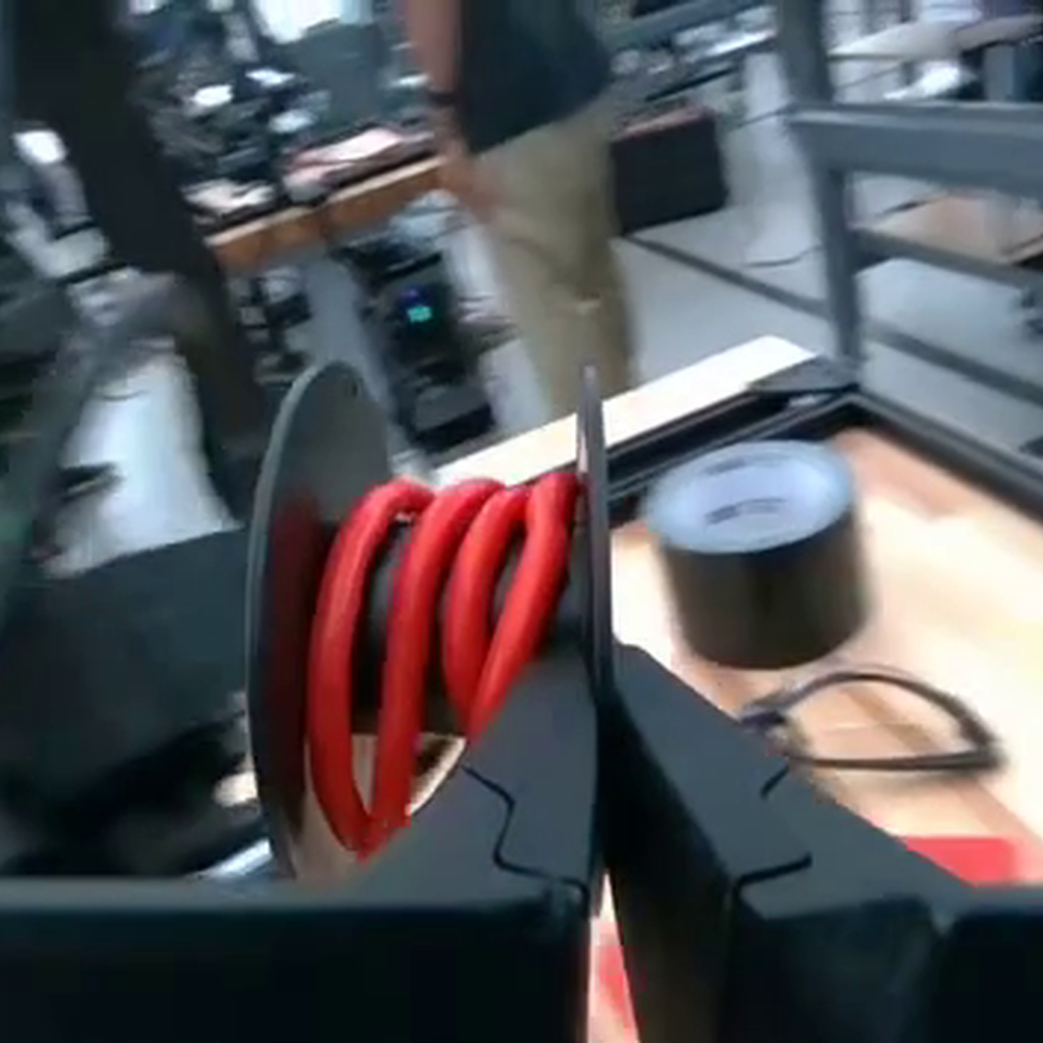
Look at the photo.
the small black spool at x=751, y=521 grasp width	0.091 meters
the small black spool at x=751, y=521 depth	0.464 meters
